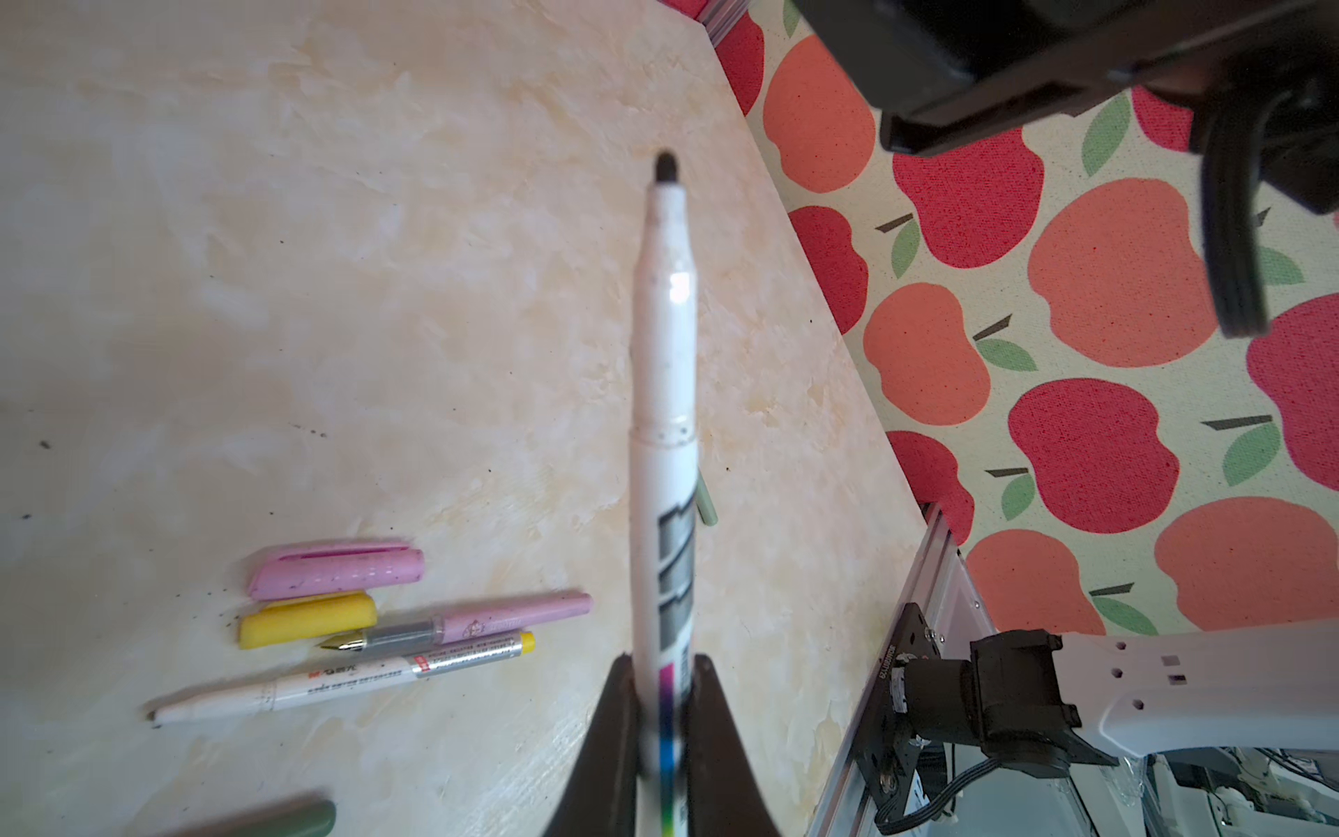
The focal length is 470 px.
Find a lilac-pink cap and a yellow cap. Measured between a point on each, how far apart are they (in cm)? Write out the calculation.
Lilac-pink cap: at (334, 568), depth: about 18.6 cm
Yellow cap: at (307, 619), depth: about 17.6 cm
Gap across the image: about 1.5 cm
Depth gap = 18.6 - 17.6 = 1.0 cm
Distance = sqrt(gap across the image^2 + depth gap^2) = sqrt(1.5^2 + 1.0^2) = 1.8 cm
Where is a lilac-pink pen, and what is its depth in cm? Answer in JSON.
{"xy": [492, 616], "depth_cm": 22.0}
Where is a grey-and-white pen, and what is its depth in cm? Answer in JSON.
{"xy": [663, 434], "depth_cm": 6.4}
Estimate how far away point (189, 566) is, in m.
0.166
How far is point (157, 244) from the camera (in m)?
0.187
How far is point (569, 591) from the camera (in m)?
0.260
